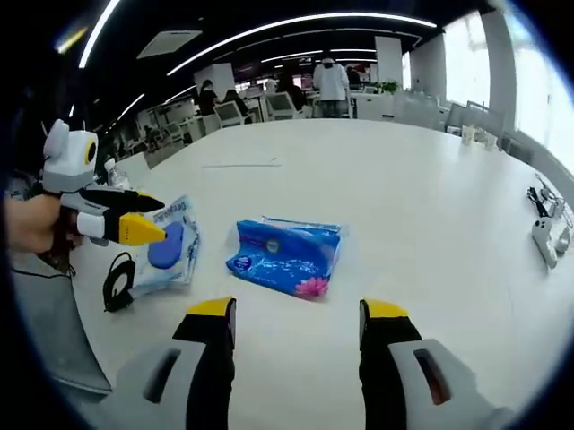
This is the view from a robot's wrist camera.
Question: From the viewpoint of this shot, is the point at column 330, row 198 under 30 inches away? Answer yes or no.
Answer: Yes.

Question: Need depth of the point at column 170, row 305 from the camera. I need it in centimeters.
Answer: 19.0 centimeters.

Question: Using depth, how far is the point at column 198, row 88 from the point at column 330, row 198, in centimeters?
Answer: 624.5 centimeters.

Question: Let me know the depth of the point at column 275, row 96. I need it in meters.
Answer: 2.353 meters.

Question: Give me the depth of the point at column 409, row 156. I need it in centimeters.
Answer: 43.0 centimeters.

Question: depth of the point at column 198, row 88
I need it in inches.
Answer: 164.3 inches.

